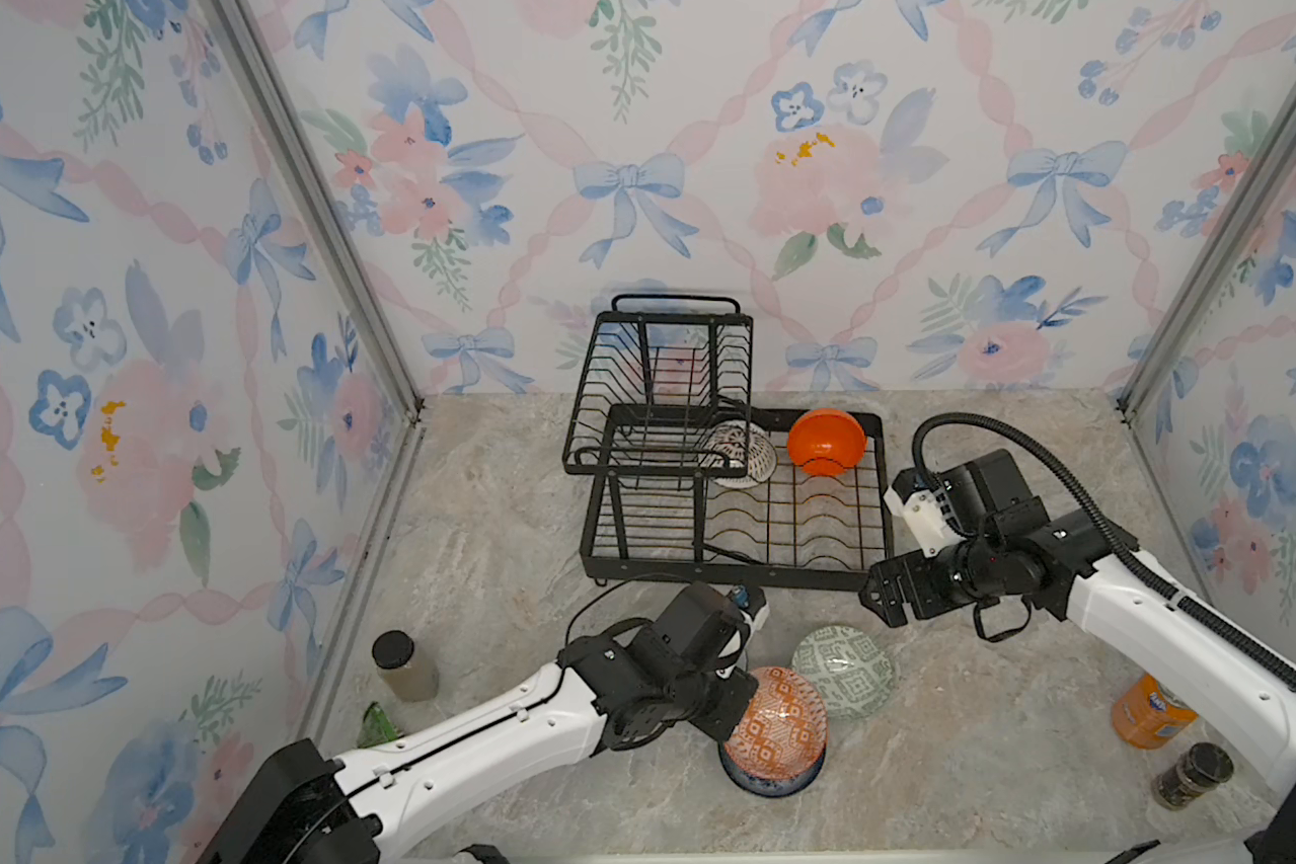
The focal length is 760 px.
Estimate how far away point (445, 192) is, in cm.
98.8
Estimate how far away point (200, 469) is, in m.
0.77
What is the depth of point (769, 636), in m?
0.97
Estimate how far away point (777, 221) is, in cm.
102.7
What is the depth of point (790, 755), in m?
0.82
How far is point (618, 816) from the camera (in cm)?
82.9
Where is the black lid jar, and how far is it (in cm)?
(394, 655), 84.4 cm
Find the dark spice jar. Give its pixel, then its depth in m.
(1187, 780), 0.786 m
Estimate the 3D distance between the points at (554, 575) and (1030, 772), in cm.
63.4
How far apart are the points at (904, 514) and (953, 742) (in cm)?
30.6
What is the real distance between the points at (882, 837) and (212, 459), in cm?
81.5
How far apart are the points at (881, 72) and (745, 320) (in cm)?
32.7
